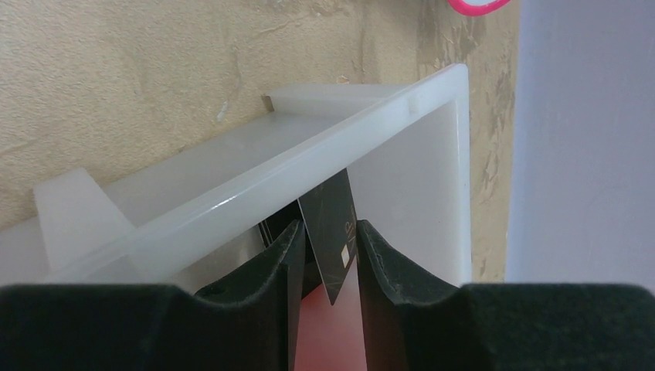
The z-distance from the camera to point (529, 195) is 0.432 metres.
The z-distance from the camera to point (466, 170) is 0.140 metres.
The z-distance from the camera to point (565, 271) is 0.440 metres.
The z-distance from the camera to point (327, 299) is 0.178 metres.
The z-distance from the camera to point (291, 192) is 0.079 metres.
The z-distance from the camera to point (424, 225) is 0.161 metres.
